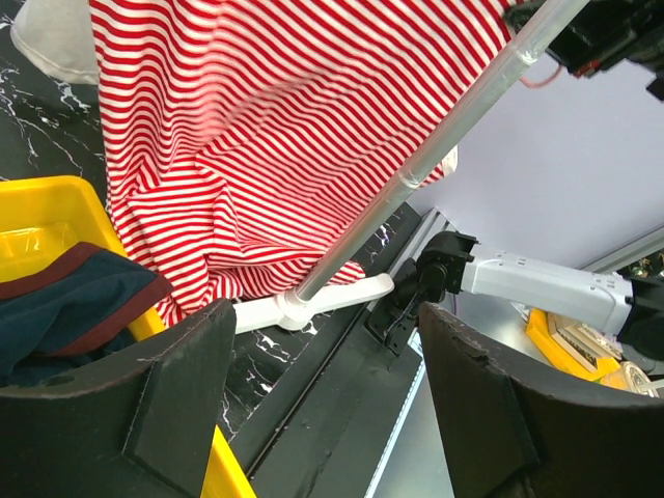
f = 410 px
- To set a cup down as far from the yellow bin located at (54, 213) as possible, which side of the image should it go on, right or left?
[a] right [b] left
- a
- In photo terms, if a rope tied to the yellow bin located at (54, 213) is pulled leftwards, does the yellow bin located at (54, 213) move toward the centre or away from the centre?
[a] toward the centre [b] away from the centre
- b
